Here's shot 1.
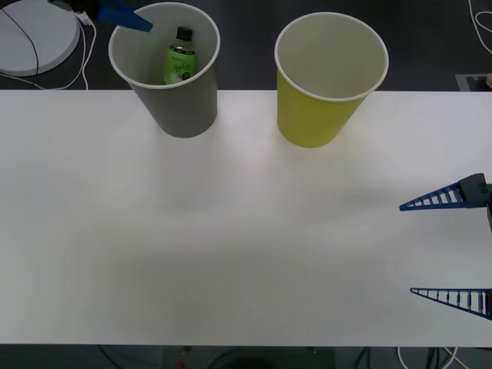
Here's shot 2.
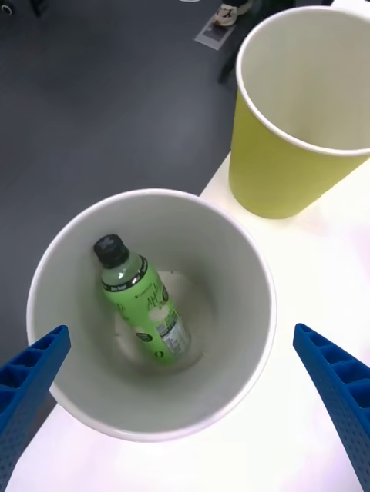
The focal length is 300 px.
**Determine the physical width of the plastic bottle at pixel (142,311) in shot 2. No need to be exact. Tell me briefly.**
The plastic bottle at pixel (142,311) in shot 2 is roughly 59 millimeters across.

